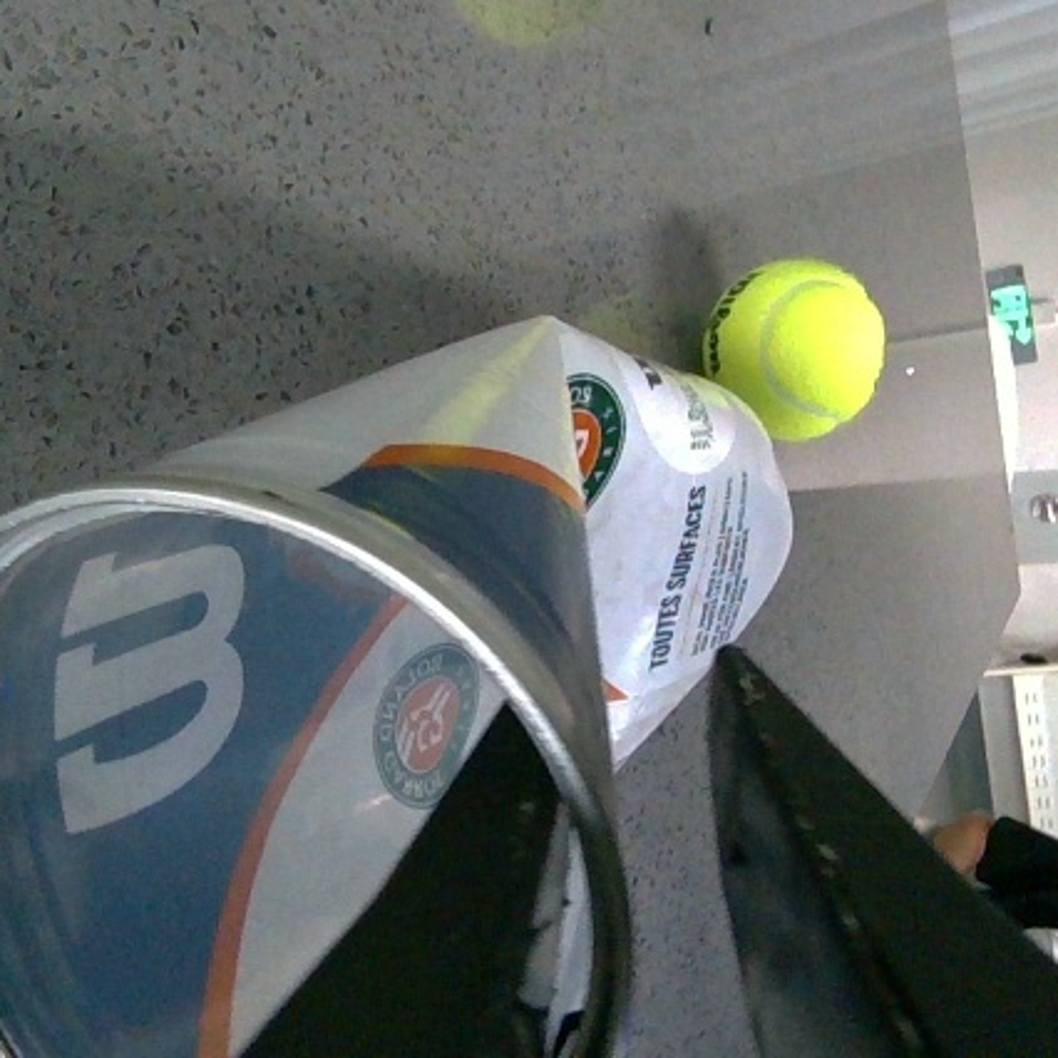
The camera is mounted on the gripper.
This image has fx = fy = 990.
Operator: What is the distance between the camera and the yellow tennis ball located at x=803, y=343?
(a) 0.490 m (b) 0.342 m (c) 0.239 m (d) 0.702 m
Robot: b
